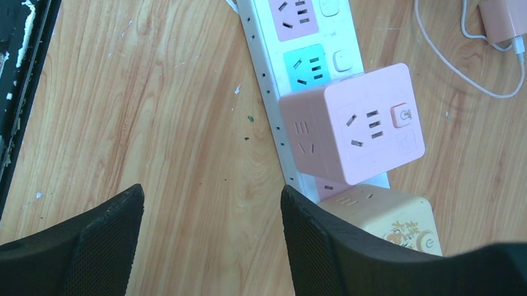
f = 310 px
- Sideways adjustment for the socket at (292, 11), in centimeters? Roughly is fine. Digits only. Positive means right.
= 5
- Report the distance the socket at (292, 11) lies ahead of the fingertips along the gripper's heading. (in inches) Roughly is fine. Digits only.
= 5
